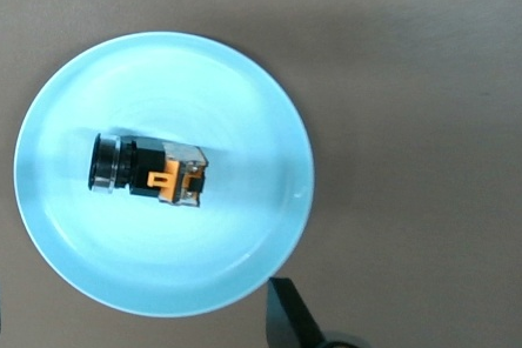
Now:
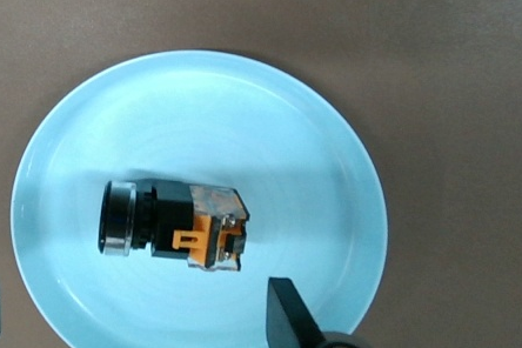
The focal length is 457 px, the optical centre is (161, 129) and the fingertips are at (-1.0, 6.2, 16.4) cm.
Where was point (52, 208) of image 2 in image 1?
[49, 157]
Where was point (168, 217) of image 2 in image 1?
[145, 161]
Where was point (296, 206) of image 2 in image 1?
[245, 162]
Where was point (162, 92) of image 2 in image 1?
[145, 65]
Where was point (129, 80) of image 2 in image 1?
[119, 54]
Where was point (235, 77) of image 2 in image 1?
[204, 56]
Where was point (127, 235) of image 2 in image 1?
[112, 176]
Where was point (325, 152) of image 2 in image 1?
[270, 121]
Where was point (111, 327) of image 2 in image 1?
[92, 261]
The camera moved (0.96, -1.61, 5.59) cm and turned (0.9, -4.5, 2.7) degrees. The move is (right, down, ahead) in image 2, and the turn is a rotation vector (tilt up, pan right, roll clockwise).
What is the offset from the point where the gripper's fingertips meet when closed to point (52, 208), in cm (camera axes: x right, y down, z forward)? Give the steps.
Same point in image 1: (49, 157)
Lens distortion: small
Corrected for the turn = (49, 157) rotated by (-0.9, 4.5, -2.7) degrees = (88, 168)
Disparity in y = 168 − 208 = -40 px
Pixels from centre = 168 − 129 = 39 px
Depth = (focal length × move down − pixels from centre × move ahead) ÷ disparity = (457 × (-1.61) − 39 × 5.59) ÷ (-40) = (-735.77 − 218.01) ÷ (-40) = -953.78 ÷ (-40) = 23.8 cm
Right of the camera = (x − centre x) × depth ÷ focal length = (52 − 161) × 23.8 ÷ 457 = -5.7 cm
Down from the camera = (y − centre y) × depth ÷ focal length = (208 − 129) × 23.8 ÷ 457 = 4.1 cm
From the fingertips = (right, down, depth) − fingertips = (-5.7, 4.1, 23.8) − (-1.0, 6.2, 16.4) = (-4.7, -2.1, 7.4) cm
Between the fingers? no
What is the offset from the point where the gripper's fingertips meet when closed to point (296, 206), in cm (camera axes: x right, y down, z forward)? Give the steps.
Same point in image 1: (245, 162)
Lens distortion: small
Corrected for the turn = (245, 162) rotated by (-0.9, 4.5, -2.7) degrees = (285, 165)
Disparity in y = 165 − 206 = -41 px
Pixels from centre = 165 − 129 = 36 px
Depth = (focal length × move down − pixels from centre × move ahead) ÷ disparity = (457 × (-1.61) − 36 × 5.59) ÷ (-41) = (-735.77 − 201.24) ÷ (-41) = -937.01 ÷ (-41) = 22.9 cm
Right of the camera = (x − centre x) × depth ÷ focal length = (296 − 161) × 22.9 ÷ 457 = 6.8 cm
Down from the camera = (y − centre y) × depth ÷ focal length = (206 − 129) × 22.9 ÷ 457 = 3.9 cm
From the fingertips = (right, down, depth) − fingertips = (6.8, 3.9, 22.9) − (-1.0, 6.2, 16.4) = (7.8, -2.3, 6.5) cm
Between the fingers? no
